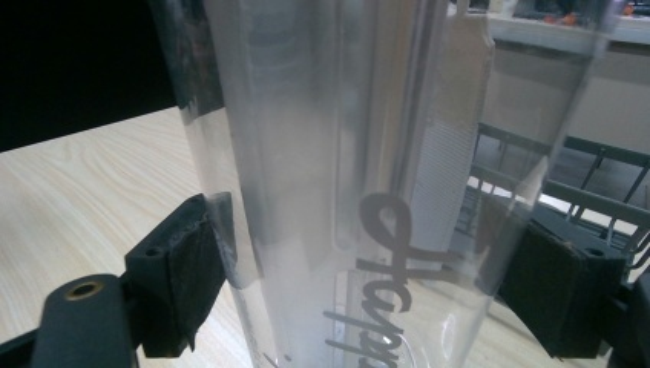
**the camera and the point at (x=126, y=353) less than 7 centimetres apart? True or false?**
true

